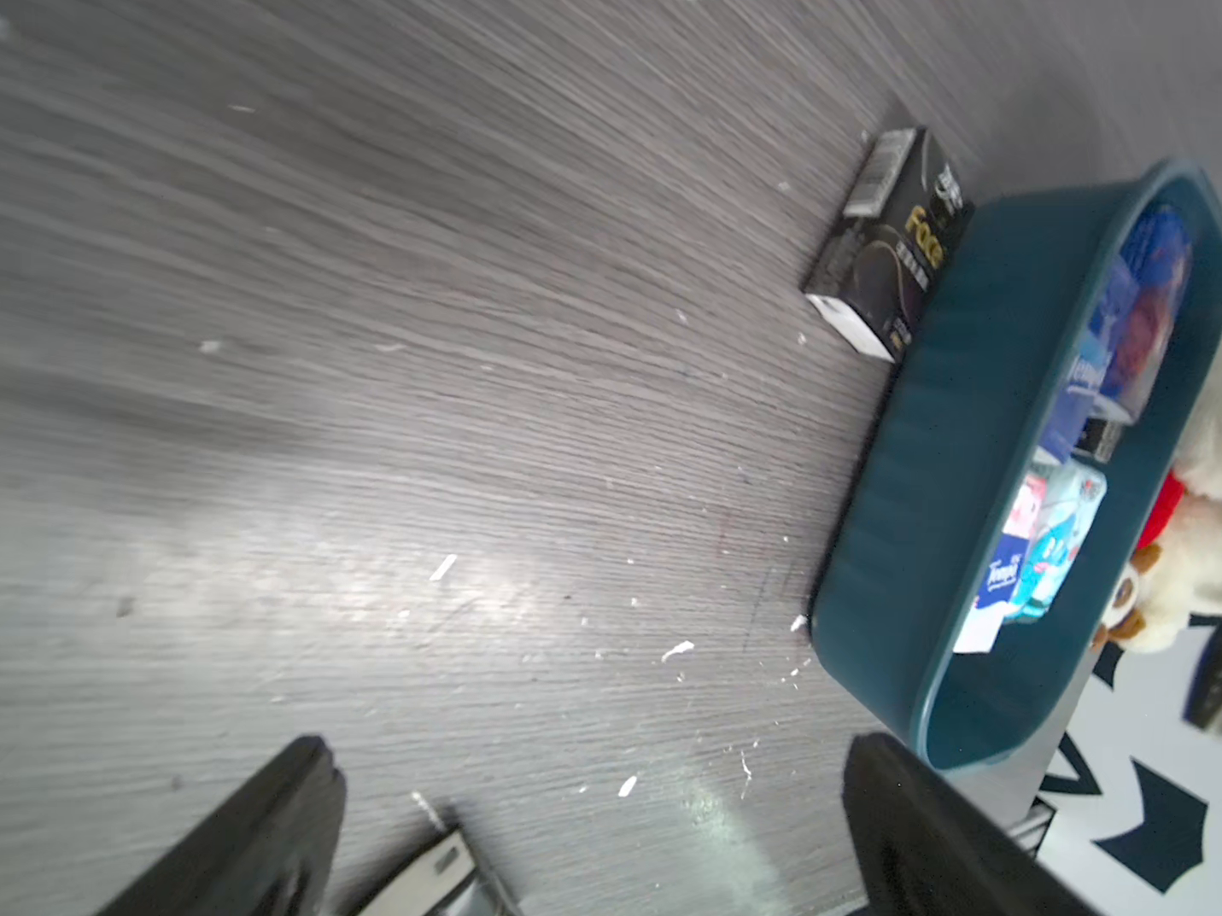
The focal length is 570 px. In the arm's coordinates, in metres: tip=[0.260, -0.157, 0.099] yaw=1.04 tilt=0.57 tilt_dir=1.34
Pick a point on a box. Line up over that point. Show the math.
Box: pixel (905, 214)
Going straight down, the gripper lands at: (425, 555)
Offset right in the image ≈ 0.167 m
Offset up in the image ≈ 0.087 m
Image right, in the arm's axes = (cos(yaw), sin(yaw)) = (cos(1.04), sin(1.04)) = (0.506, 0.862)
Image up, in the arm's axes = (-sin(yaw), cos(yaw)) = (-0.862, 0.506)
Move = offset right * image right + offset up * image up = 0.167 * (0.506, 0.862) + 0.087 * (-0.862, 0.506) = (0.010, 0.188) m
Target = tip + move = (0.260, -0.157) + (0.010, 0.188) = (0.270, 0.031) m
Length of the move = sqrt(0.010^2 + 0.188^2) = 0.188 m
Lined up already (within 0.02 m)? 0.188 >= 0.02, so no
